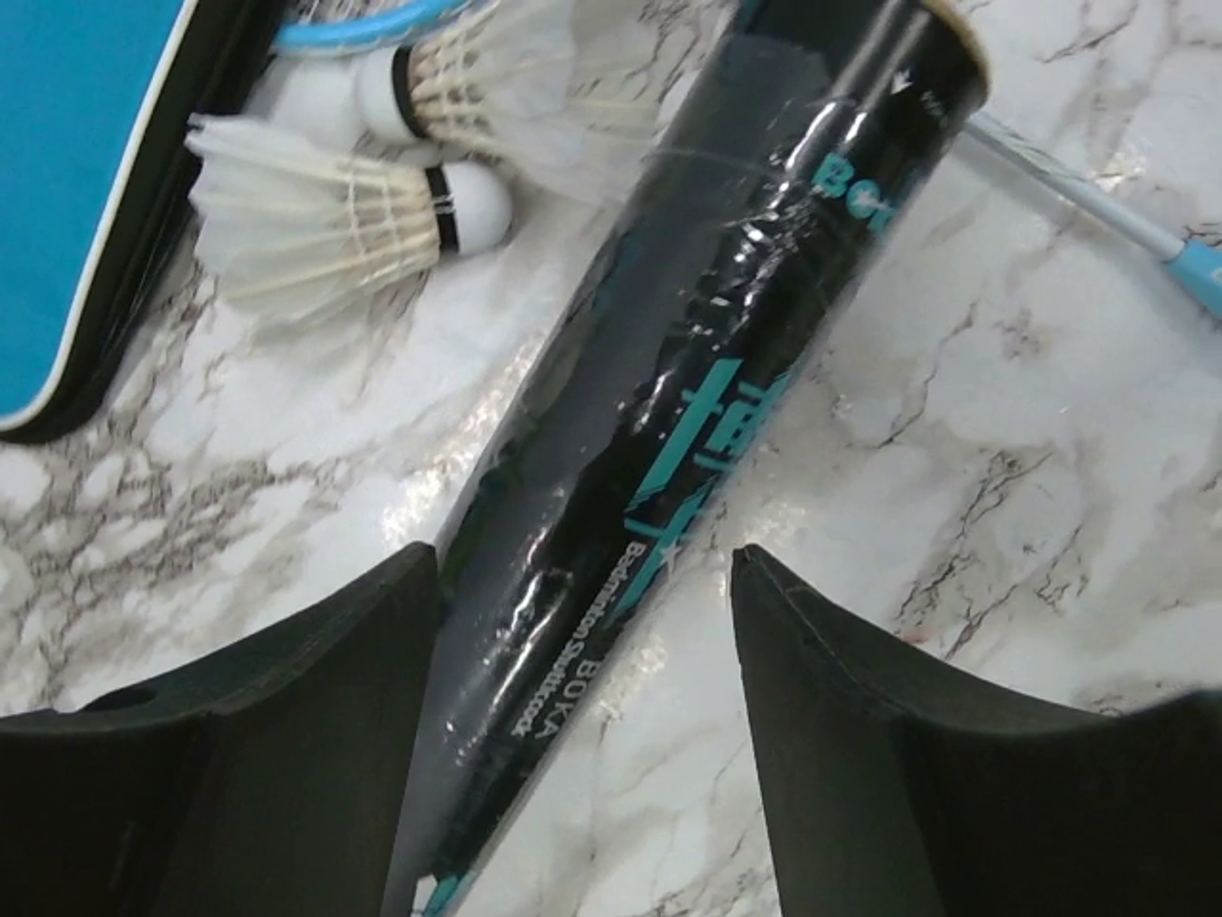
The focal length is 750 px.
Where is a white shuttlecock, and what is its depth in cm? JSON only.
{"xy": [308, 230], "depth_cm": 19.7}
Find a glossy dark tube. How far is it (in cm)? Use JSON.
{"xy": [825, 109], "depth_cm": 16.7}
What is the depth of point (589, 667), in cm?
20.3
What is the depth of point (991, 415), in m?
0.242
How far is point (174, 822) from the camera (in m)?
0.061
